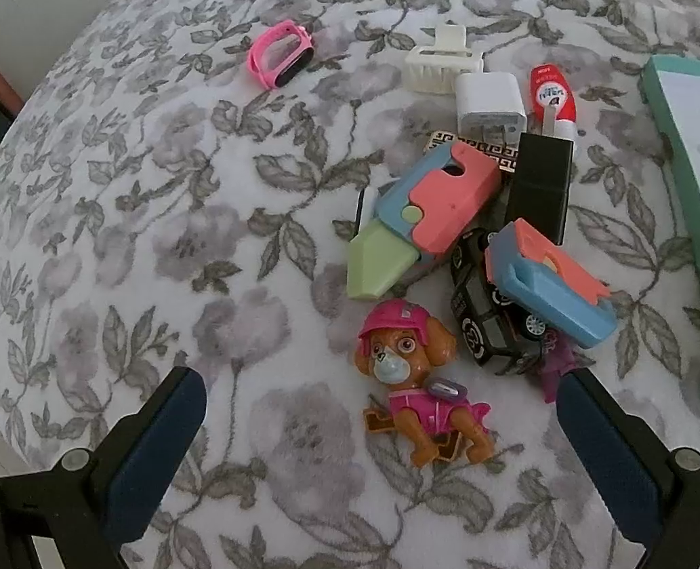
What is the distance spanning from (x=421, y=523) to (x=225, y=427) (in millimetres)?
117

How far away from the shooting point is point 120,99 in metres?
0.39

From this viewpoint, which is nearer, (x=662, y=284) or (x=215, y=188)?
(x=662, y=284)

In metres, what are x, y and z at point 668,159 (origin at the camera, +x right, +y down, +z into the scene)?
(0.203, -0.077, 0.200)

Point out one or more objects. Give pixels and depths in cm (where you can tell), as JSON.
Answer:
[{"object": "white charger", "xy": [488, 104], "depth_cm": 21.8}, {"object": "white clip", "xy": [444, 60], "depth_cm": 24.0}, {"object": "red-capped tube", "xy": [552, 102], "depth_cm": 22.0}, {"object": "pink band", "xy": [279, 53]}, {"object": "black charger", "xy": [539, 186], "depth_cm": 17.5}, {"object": "black toy car", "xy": [482, 310], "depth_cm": 17.5}]

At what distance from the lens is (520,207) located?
0.18 metres

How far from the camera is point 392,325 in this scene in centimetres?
18.0

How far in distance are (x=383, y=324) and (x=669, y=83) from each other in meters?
0.27

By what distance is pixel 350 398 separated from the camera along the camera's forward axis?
0.678ft

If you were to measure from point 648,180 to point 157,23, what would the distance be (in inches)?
23.61

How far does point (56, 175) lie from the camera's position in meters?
0.37

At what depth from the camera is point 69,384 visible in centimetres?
26.1

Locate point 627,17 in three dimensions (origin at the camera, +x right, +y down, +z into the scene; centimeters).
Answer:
(24.1, -23.0, 24.7)

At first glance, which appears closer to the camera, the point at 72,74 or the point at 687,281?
the point at 687,281

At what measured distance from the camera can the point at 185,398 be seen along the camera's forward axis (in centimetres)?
10.1

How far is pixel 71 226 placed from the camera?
32.4cm

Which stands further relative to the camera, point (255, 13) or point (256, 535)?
point (255, 13)

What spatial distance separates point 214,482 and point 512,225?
0.665 ft
